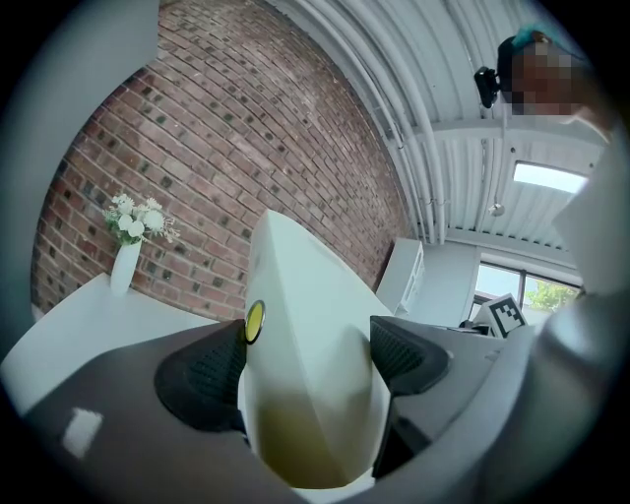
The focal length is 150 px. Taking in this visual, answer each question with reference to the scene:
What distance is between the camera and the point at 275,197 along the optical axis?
0.648 m

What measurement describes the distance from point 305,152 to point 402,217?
60.08 inches

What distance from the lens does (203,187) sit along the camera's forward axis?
454mm

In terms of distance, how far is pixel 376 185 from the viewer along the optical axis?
1.177 metres

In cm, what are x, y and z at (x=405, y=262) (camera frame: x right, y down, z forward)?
(91.5, 12.2, 133.7)

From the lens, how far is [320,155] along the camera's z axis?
75.8 cm

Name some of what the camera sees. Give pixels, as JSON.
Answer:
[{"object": "board", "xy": [300, 336]}]

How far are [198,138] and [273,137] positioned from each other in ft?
1.056

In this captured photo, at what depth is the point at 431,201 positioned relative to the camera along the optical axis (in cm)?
151.8

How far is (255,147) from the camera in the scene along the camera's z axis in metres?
0.540

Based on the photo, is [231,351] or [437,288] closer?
[231,351]

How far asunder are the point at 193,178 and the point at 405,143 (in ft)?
5.321

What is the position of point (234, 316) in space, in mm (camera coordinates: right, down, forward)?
(-366, 312, 616)

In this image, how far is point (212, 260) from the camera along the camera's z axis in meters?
0.524

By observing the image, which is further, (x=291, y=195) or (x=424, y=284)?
(x=424, y=284)

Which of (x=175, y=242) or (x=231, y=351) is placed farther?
(x=175, y=242)

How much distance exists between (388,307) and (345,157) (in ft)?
4.303

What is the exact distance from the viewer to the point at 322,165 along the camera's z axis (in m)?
0.780
